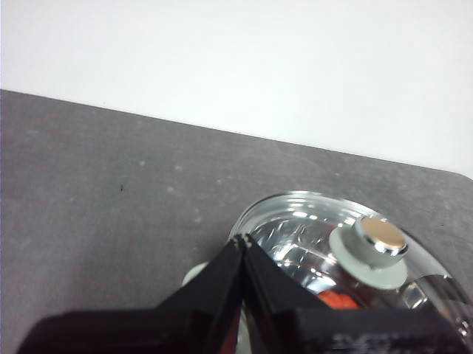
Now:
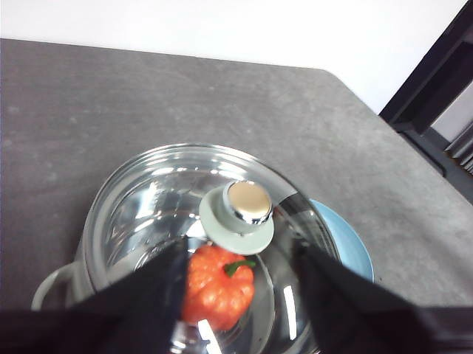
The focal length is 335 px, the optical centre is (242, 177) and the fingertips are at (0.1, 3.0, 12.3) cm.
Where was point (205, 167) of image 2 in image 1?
[333, 220]
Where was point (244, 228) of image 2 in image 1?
[375, 258]
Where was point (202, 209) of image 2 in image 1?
[332, 240]
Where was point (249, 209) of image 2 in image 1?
[382, 239]
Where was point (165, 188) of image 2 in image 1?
[294, 236]
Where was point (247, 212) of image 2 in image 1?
[379, 241]
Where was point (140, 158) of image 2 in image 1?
[277, 196]
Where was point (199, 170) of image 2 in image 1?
[328, 222]
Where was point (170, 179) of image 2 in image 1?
[300, 226]
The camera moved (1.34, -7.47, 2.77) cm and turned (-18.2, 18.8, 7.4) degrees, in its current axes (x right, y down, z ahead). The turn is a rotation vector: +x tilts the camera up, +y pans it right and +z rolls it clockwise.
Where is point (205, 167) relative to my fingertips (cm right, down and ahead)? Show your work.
Match in image 1: (333, 220)
Lens distortion: small
With the camera's turn undone = (333, 220) rotated by (18.2, -18.8, -7.4) degrees = (218, 107)
Disparity in y = 107 − 167 = -60 px
Pixels from centre = 107 − 177 = -70 px
Depth = (focal length × move down − pixels from centre × move ahead) ÷ disparity = (335 × (-7.47) − (-70) × 2.77) ÷ (-60) = (-2502.45 − (-193.9)) ÷ (-60) = -2308.55 ÷ (-60) = 38.5 cm
Right of the camera = (x − centre x) × depth ÷ focal length = (205 − 242) × 38.5 ÷ 335 = -4.3 cm
Down from the camera = (y − centre y) × depth ÷ focal length = (167 − 177) × 38.5 ÷ 335 = -1.1 cm
Offset = (right, down, depth) − fingertips = (-4.3, -1.1, 38.5) − (0.1, 3.0, 12.3) = (-4.4, -4.1, 26.2) cm
Between the fingers? no
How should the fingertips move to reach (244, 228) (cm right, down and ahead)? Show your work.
Match in image 1: (375, 258)
Lens distortion: small
With the camera's turn undone = (375, 258) rotated by (18.2, -18.8, -7.4) degrees = (259, 138)
Disparity in y = 138 − 228 = -90 px
Pixels from centre = 138 − 177 = -39 px
Depth = (focal length × move down − pixels from centre × move ahead) ÷ disparity = (335 × (-7.47) − (-39) × 2.77) ÷ (-90) = (-2502.45 − (-108.03)) ÷ (-90) = -2394.42 ÷ (-90) = 26.6 cm
Right of the camera = (x − centre x) × depth ÷ focal length = (244 − 242) × 26.6 ÷ 335 = 0.2 cm
Down from the camera = (y − centre y) × depth ÷ focal length = (228 − 177) × 26.6 ÷ 335 = 4.0 cm
Offset = (right, down, depth) − fingertips = (0.2, 4.0, 26.6) − (0.1, 3.0, 12.3) = (0.1, 1.0, 14.3) cm
Between the fingers? no
